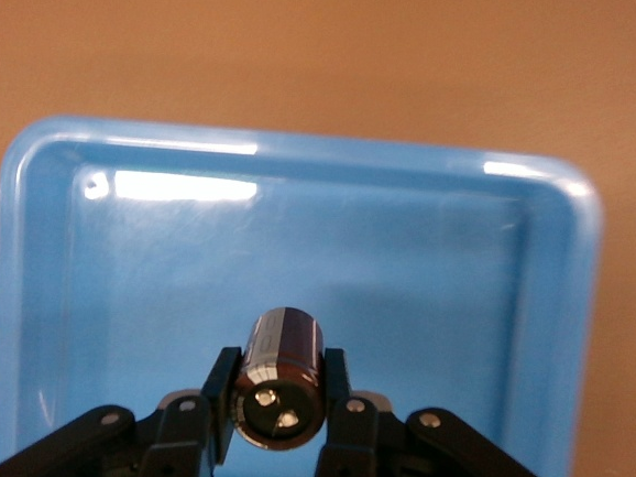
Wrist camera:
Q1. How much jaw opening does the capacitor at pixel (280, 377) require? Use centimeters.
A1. roughly 2.7 centimeters

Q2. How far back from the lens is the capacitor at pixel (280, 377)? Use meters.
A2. About 0.127 meters from the camera.

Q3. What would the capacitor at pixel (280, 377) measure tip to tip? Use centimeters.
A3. Around 5.0 centimeters long.

